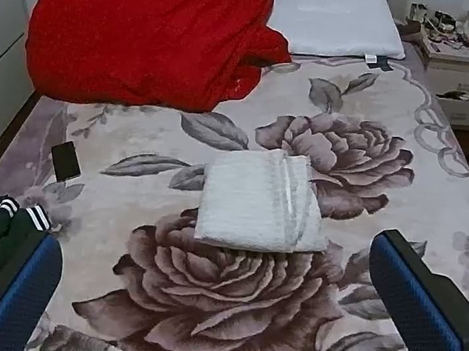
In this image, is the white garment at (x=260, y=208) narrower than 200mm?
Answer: no
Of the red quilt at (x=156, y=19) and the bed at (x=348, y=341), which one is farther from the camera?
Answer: red quilt
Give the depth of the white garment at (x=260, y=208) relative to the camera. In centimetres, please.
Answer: 87.0
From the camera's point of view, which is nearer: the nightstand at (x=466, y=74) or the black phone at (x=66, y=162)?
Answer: black phone
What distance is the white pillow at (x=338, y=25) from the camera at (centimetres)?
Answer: 155.8
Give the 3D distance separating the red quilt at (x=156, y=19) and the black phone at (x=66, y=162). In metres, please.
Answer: 0.546
